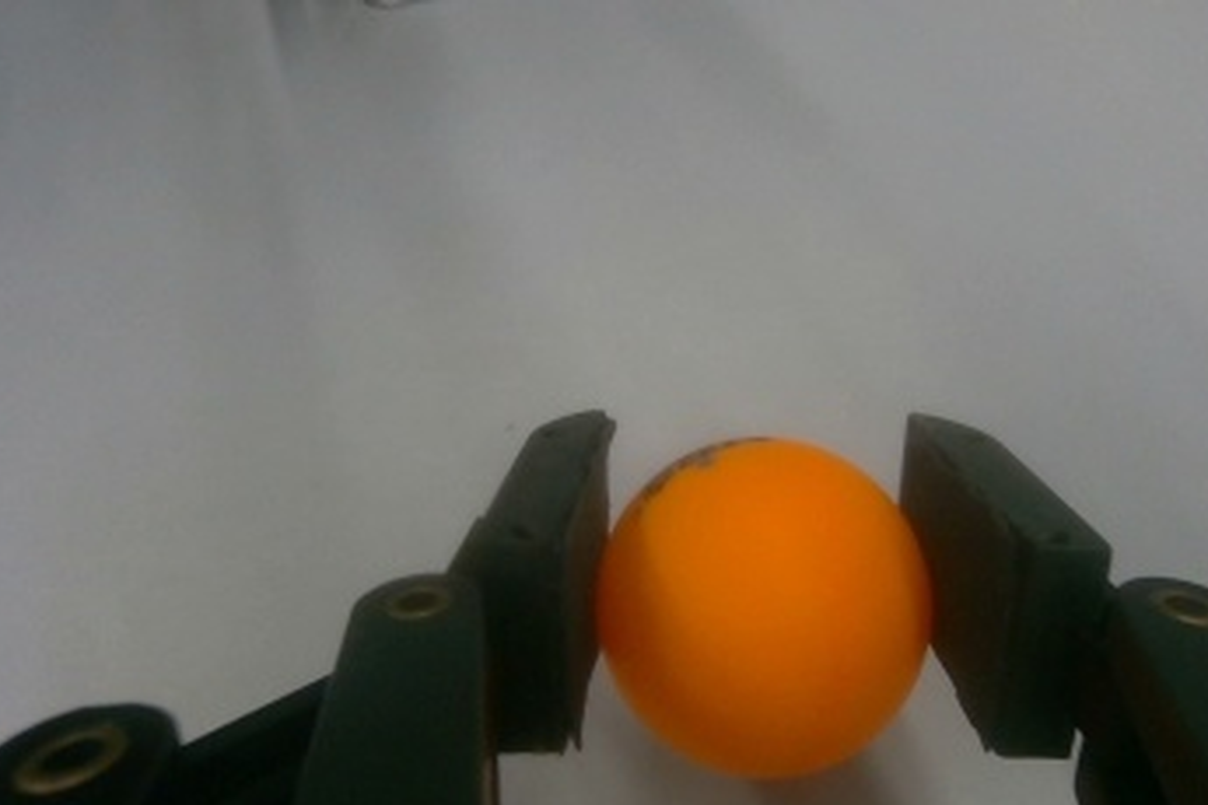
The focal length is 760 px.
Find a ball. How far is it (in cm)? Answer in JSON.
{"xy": [768, 596], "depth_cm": 6.6}
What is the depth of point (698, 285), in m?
0.165
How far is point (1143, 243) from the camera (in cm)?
16.9
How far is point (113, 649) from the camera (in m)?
0.129
